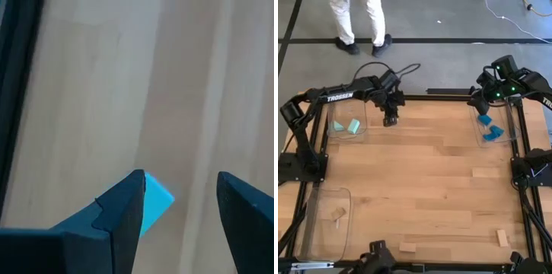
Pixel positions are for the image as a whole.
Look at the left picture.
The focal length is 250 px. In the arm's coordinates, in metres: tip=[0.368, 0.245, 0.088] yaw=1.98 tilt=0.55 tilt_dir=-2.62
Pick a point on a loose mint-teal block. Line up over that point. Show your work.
Loose mint-teal block: at (157, 199)
Spot straight below the gripper: (180, 185)
Error right in the picture ≈ -0.018 m
Error up in the picture ≈ -0.011 m
Picture right, in the arm's axes = (cos(yaw), sin(yaw)) = (cos(1.98), sin(1.98)) = (-0.398, 0.917)
Picture up, in the arm's axes = (-sin(yaw), cos(yaw)) = (-0.917, -0.398)
Move = error right × picture right + error up × picture up = -0.018 × (-0.398, 0.917) + (-0.011) × (-0.917, -0.398) = (0.017, -0.012) m
New position = tip + move = (0.368, 0.245) + (0.017, -0.012) = (0.385, 0.233) m
Length of the move = √(0.017² + (-0.012)²) = 0.021 m
Lined up already (within 0.02 m)? 0.021 ≥ 0.02, so no
